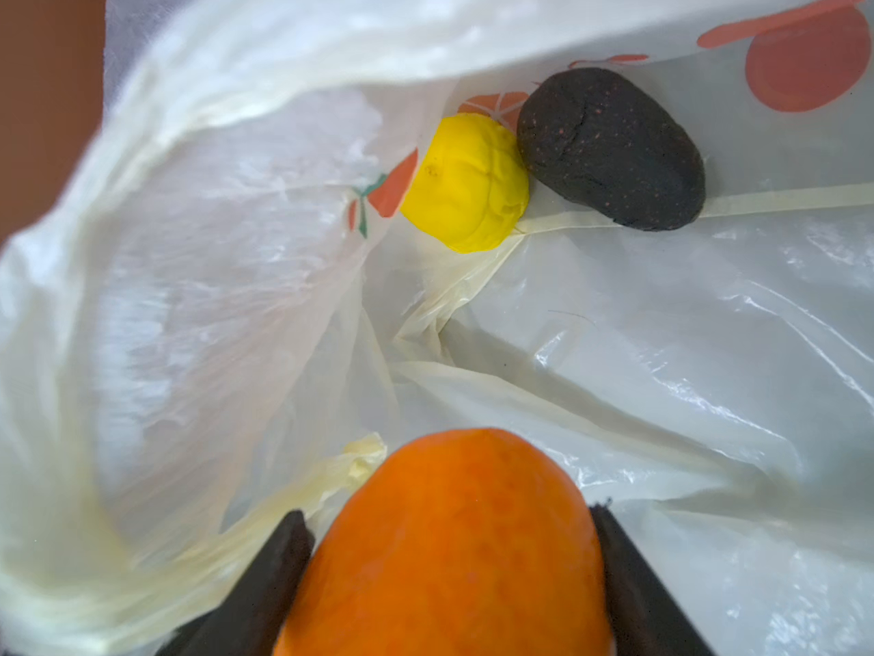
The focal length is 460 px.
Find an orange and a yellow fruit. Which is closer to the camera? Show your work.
Orange: pixel (450, 592), depth ≈ 6.6 cm
Yellow fruit: pixel (468, 195), depth ≈ 22.3 cm
Comparison: 6.6 < 22.3
Answer: orange
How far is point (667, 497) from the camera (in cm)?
22.9
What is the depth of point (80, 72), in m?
0.52
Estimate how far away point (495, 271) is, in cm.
27.2
